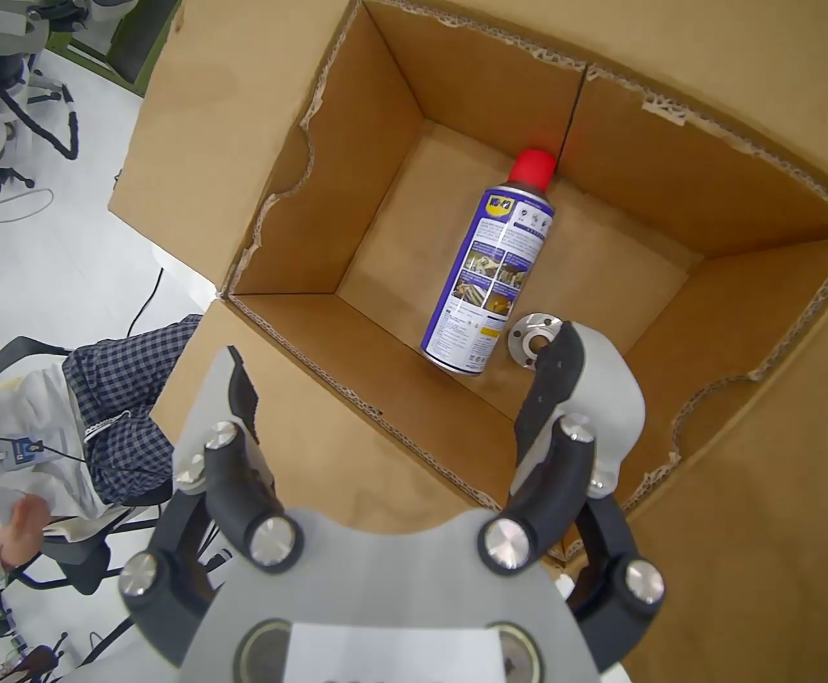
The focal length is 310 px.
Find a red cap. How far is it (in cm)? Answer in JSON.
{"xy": [533, 169], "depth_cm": 24.4}
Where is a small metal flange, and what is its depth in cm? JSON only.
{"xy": [526, 332], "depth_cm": 29.9}
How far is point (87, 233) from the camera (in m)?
1.491
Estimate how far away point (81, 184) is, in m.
1.493
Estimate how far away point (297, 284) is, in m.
0.309
